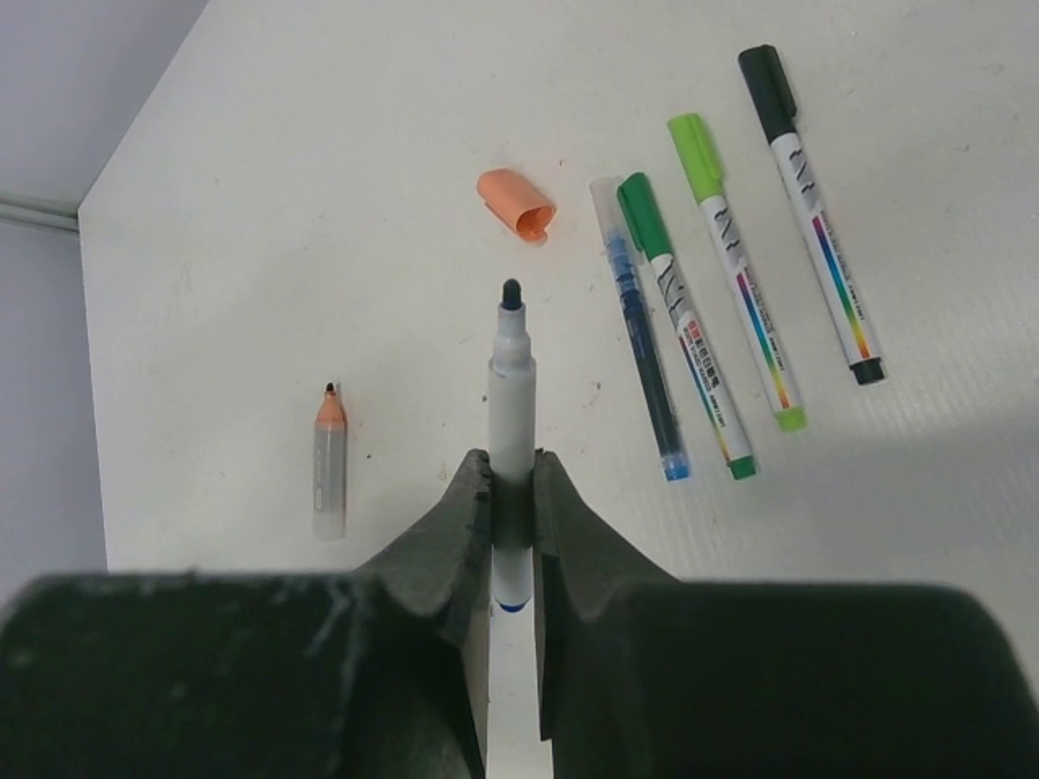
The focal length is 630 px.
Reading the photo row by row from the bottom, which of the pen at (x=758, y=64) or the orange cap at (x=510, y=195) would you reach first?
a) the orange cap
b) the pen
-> a)
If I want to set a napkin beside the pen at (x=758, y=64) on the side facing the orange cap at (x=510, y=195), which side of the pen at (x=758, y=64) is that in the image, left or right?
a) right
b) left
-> b)
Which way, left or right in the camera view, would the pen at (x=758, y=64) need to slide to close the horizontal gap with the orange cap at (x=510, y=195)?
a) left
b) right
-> a)
